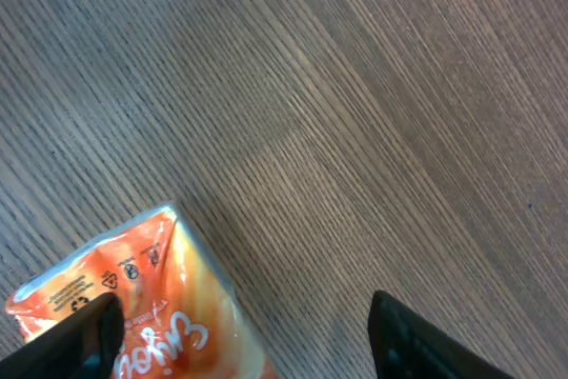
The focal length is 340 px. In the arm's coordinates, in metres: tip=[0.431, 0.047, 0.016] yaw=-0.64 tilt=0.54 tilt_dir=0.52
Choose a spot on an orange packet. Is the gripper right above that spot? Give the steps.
Orange packet: at (171, 305)
Spot straight below the gripper: (241, 310)
Error right in the picture ≈ -0.019 m
Error up in the picture ≈ 0.002 m
Picture right, in the arm's axes = (cos(yaw), sin(yaw)) = (cos(-0.64), sin(-0.64)) = (0.802, -0.597)
Picture up, in the arm's axes = (-sin(yaw), cos(yaw)) = (0.597, 0.802)
Move = error right · picture right + error up · picture up = -0.019 · (0.802, -0.597) + 0.002 · (0.597, 0.802) = (-0.014, 0.013) m
New position = tip + move = (0.431, 0.047) + (-0.014, 0.013) = (0.417, 0.060) m
Length of the move = √((-0.014)² + 0.013²) = 0.019 m
Lined up (within 0.02 m)? 0.019 < 0.02, so yes
